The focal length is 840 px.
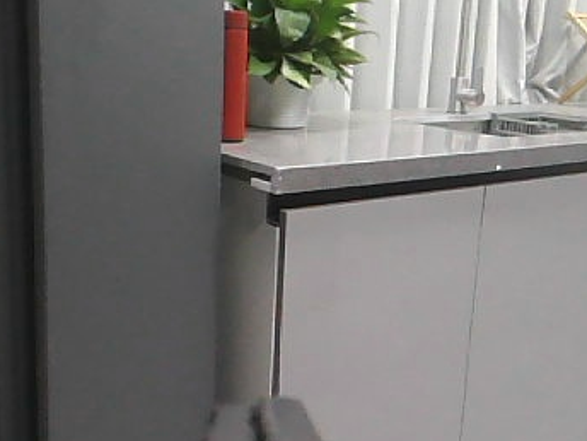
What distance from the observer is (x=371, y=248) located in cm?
145.2

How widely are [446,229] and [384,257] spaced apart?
0.16 m

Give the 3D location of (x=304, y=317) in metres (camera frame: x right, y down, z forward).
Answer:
(0.018, 0.159, 1.383)

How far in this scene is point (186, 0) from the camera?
1103 mm

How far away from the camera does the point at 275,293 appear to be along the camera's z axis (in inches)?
51.92

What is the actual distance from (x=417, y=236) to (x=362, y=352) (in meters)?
0.23

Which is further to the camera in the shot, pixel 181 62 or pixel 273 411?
pixel 181 62

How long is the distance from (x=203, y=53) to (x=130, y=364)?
438 millimetres

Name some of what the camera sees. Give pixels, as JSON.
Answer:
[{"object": "plant", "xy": [296, 29]}]

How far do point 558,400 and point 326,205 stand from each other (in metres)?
0.92

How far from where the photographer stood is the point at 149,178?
1058mm

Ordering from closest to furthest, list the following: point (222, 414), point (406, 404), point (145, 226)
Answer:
1. point (222, 414)
2. point (145, 226)
3. point (406, 404)

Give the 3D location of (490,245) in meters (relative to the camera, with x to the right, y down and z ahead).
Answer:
(0.384, 0.048, 1.670)

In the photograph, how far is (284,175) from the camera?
4.077 ft

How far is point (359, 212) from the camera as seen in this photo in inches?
55.49

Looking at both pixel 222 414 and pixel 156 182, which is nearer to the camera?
pixel 222 414

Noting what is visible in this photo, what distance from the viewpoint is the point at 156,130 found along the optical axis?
106.4 centimetres

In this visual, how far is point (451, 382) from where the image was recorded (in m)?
1.69
